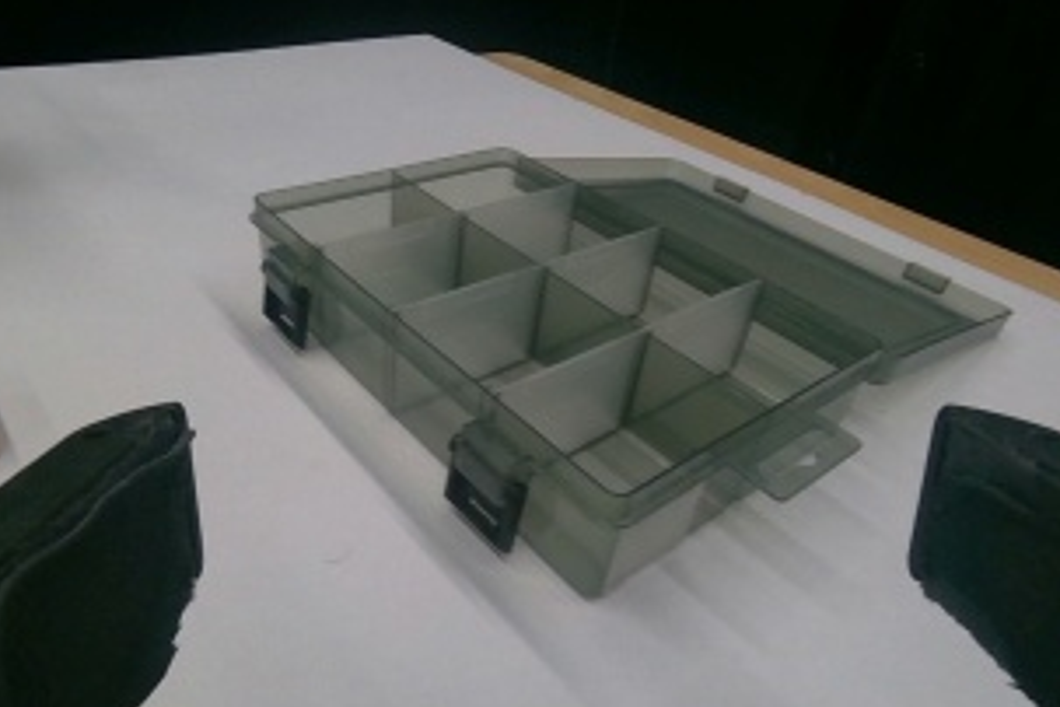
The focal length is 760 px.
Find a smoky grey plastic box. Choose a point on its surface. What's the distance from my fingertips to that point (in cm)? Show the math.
Where the fingertips would meet: at (548, 425), depth ≈ 11.2 cm
Smoky grey plastic box: at (610, 327), depth ≈ 25.3 cm
Forward = object depth - fingertip depth = 25.3 - 11.2 = 14.1 cm
Right of the fingertips ≈ 3.2 cm
Down from the fingertips ≈ -2.4 cm
Distance = sqrt(forward^2 + right^2 + down^2) = sqrt(14.1^2 + 3.2^2 + (-2.4)^2) = 14.7 cm
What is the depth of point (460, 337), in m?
0.258
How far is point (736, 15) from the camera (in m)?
1.401
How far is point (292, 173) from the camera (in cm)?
42.0
